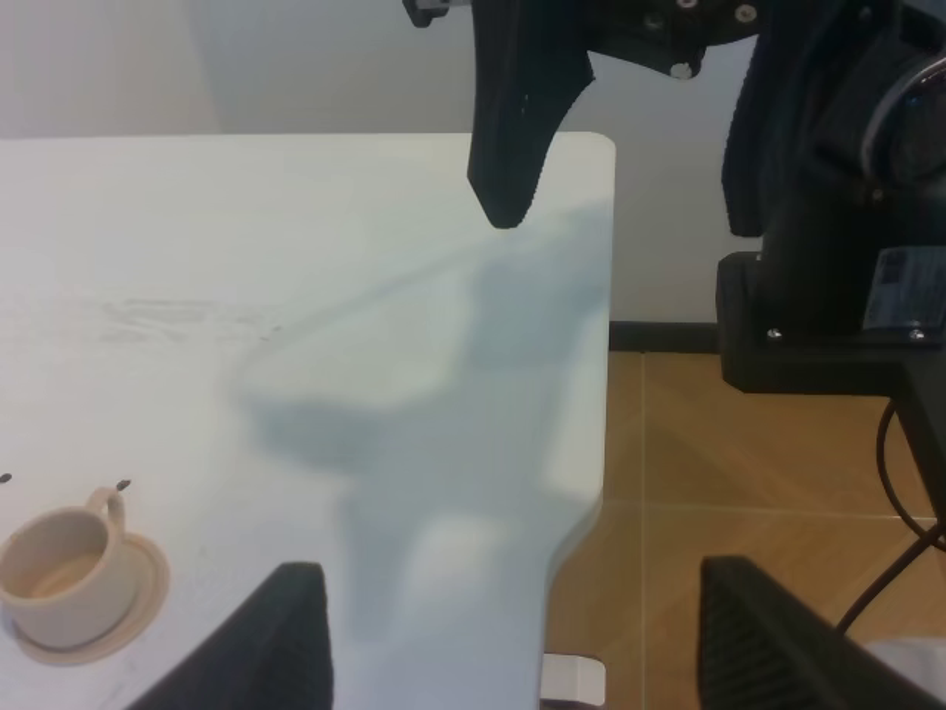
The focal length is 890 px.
(1) How far does the teacups at (59, 562) lie from the point of view of this shot?
A: 169 centimetres
B: 82 centimetres
C: 19 centimetres
D: 39 centimetres
Solution: D
(2) What lateral offset do the fingertips have to make up to be aligned with the teacups at (59, 562)?
A: left 19 centimetres
B: right 19 centimetres
Solution: A
